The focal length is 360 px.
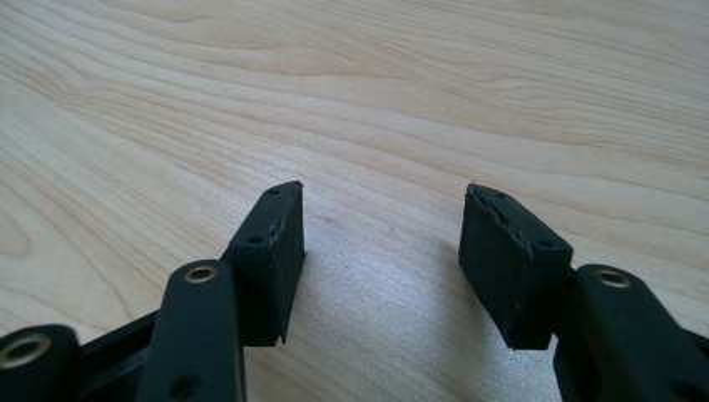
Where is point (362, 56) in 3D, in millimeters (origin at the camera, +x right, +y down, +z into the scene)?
(4, -67, 169)

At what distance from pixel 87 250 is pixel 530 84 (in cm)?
17.8

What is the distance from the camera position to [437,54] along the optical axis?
6.72 inches

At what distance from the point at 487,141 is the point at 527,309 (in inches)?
3.21

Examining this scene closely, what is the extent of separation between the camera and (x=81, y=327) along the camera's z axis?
0.313 feet

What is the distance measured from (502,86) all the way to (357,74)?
0.208ft

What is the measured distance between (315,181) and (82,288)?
74mm

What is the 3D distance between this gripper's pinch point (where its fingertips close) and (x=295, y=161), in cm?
4.0

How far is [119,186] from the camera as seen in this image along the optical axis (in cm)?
12.3

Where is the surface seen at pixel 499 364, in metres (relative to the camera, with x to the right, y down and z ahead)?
(0.037, 0.041, 0.092)

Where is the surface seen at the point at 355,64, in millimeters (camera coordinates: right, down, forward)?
(1, -62, 165)

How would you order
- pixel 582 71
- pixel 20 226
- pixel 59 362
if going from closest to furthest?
pixel 59 362, pixel 20 226, pixel 582 71

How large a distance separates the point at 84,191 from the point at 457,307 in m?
0.126

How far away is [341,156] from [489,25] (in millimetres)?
117

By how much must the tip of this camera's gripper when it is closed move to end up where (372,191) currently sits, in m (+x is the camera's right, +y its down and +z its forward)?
(-0.003, -0.010, 0.010)

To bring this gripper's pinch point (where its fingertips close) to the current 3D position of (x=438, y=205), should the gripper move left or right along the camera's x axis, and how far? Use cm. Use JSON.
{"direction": "right", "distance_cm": 1.9}

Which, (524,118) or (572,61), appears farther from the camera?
(572,61)

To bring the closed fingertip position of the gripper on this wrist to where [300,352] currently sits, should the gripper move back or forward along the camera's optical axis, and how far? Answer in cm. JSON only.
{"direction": "back", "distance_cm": 2.0}

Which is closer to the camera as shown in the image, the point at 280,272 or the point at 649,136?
the point at 280,272

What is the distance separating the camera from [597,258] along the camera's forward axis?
0.110 m

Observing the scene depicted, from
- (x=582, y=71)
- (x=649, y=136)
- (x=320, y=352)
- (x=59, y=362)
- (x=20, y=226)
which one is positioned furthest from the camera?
(x=582, y=71)

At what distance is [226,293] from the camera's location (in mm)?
60

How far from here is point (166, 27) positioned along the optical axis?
181 mm

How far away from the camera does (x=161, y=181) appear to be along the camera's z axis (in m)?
0.124

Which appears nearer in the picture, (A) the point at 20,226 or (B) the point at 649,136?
(A) the point at 20,226

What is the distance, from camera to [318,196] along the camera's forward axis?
0.398 ft

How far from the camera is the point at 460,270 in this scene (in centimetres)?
10.7
